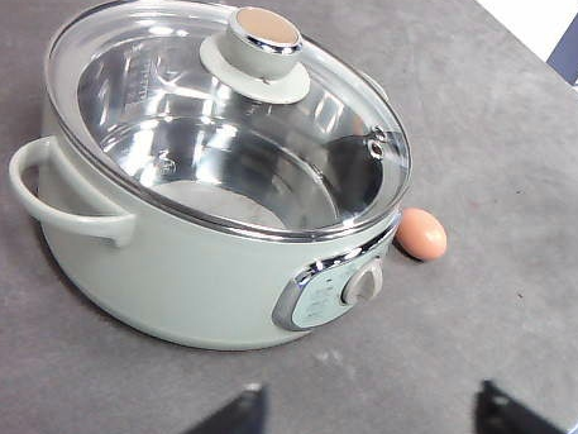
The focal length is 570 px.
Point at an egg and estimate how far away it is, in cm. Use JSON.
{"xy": [423, 233], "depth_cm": 54.7}
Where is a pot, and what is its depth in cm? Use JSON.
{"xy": [175, 267], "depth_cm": 33.5}
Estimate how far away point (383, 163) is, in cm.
42.7
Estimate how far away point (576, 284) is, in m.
0.64
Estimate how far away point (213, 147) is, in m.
0.48
